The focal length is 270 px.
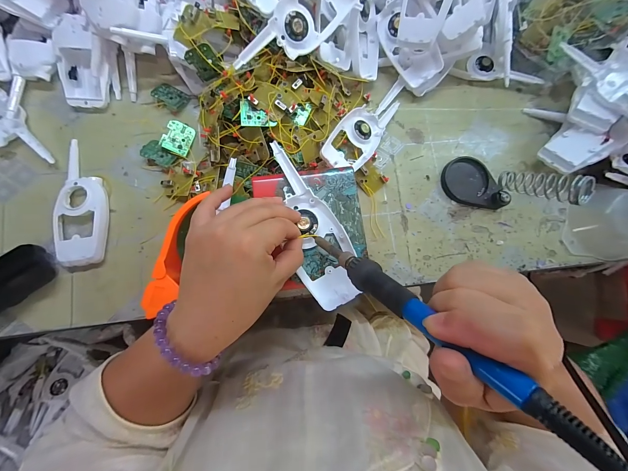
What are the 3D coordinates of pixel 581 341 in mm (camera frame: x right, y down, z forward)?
(978, 386, 970)

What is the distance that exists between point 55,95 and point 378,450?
56.2cm

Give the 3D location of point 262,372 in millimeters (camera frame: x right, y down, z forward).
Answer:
(-57, 153, 297)

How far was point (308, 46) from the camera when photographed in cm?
32.1

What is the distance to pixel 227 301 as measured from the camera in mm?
177

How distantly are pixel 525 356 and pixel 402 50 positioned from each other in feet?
1.371

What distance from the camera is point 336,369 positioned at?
0.284 m

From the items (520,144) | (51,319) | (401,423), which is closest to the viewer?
(401,423)

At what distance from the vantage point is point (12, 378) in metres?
0.514

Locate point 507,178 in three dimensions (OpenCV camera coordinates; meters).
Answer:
(0.289, -0.085, 0.396)

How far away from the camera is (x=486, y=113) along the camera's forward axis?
0.408m

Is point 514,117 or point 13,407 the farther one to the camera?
point 13,407

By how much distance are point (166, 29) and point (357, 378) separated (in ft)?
1.563

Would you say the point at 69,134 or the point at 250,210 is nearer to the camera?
the point at 250,210

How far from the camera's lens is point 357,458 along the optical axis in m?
0.201

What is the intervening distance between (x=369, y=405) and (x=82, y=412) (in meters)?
0.243

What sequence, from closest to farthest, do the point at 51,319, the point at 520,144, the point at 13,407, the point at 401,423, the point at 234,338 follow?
the point at 234,338 < the point at 401,423 < the point at 51,319 < the point at 520,144 < the point at 13,407

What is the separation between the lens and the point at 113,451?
0.708 ft

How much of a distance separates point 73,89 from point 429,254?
53.3cm

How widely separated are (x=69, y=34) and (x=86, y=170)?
0.168 metres

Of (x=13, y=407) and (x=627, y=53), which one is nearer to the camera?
(x=627, y=53)

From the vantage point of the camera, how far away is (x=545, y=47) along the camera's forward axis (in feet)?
1.226

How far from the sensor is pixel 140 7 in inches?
12.48
